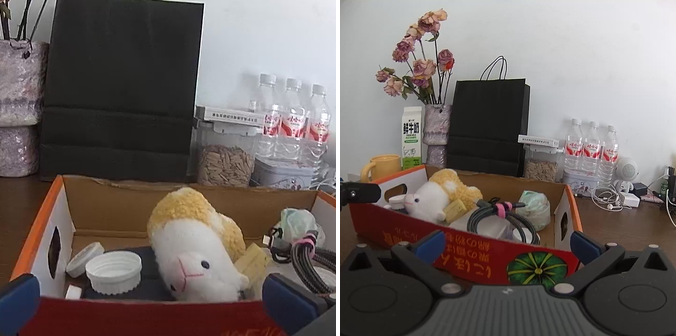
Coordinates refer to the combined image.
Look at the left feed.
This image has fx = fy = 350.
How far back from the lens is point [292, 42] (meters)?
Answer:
Estimated at 0.692 m.
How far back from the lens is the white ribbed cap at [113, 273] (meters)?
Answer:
Estimated at 0.233 m.
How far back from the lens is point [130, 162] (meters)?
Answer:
Estimated at 0.593 m.
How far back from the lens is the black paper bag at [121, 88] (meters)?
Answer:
Estimated at 0.569 m.
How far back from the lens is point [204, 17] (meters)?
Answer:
Estimated at 0.660 m.
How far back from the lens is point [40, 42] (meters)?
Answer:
Estimated at 0.544 m.
